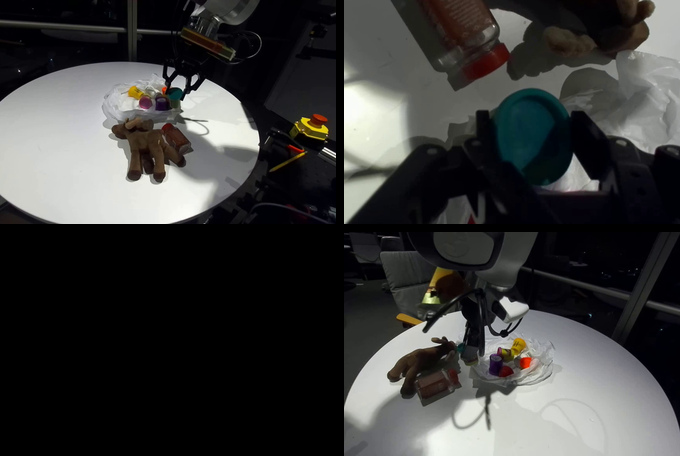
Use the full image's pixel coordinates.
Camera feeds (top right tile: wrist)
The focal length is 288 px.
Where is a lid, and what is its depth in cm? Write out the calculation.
Pixel: (532, 133)
Opposite edges: (526, 88), (542, 185)
Span in the image = √((542 − 526)² + (185 − 88)²) = 98 px
Physical span ≈ 5.3 cm
Distance from the camera = focal length × physical span ÷ span in the image = 288 × 5.3 ÷ 98 = 15.6 cm
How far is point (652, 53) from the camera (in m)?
0.346
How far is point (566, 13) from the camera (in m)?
0.314
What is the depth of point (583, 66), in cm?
32.3
